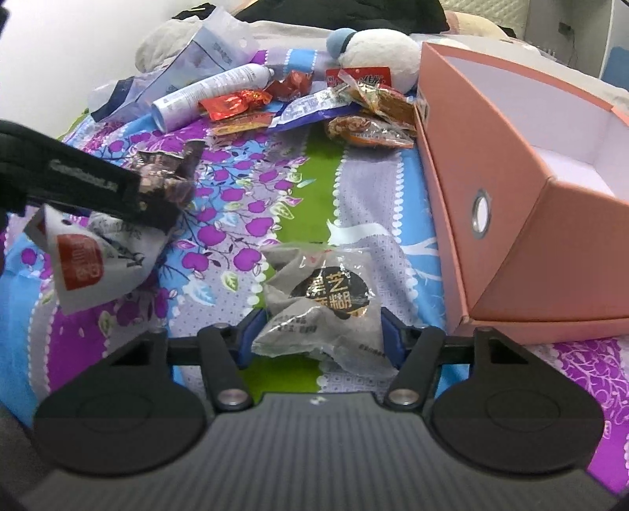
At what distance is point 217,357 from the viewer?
7.3 centimetres

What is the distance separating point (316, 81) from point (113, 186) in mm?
468

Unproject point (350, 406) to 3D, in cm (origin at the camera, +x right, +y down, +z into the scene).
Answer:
(0.6, 3.4, 5.4)

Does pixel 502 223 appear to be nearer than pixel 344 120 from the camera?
Yes

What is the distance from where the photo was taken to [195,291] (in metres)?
0.178

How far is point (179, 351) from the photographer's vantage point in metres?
0.080

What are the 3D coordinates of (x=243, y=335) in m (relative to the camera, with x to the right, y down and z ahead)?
(-0.027, 0.033, 0.098)

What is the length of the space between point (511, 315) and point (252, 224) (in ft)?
0.629

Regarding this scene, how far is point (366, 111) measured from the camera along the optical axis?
0.297m

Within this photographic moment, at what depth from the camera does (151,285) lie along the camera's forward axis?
18.0 cm

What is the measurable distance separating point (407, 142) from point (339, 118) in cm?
7.5

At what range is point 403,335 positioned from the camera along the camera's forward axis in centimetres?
9.7

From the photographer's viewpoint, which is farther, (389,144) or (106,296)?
(389,144)

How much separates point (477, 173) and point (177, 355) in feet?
0.530

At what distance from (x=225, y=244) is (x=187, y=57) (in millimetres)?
353

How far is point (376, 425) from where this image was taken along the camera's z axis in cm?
4.7

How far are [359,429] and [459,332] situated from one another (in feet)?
0.405

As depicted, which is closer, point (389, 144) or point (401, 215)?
point (401, 215)

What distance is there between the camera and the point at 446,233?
188 millimetres

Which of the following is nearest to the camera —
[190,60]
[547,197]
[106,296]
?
[547,197]

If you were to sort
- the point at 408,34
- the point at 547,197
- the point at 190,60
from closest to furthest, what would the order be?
the point at 547,197 → the point at 190,60 → the point at 408,34

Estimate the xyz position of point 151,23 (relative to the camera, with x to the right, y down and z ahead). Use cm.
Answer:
(-98.0, -128.2, 111.6)

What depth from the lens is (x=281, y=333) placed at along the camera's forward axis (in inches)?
4.58
